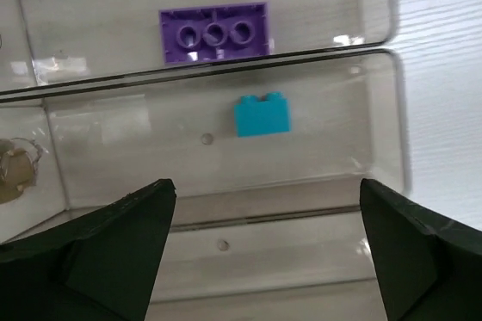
**Is the teal block at pixel (259,118) on the gripper's line, within 0.04 meters? (yes/no)**
yes

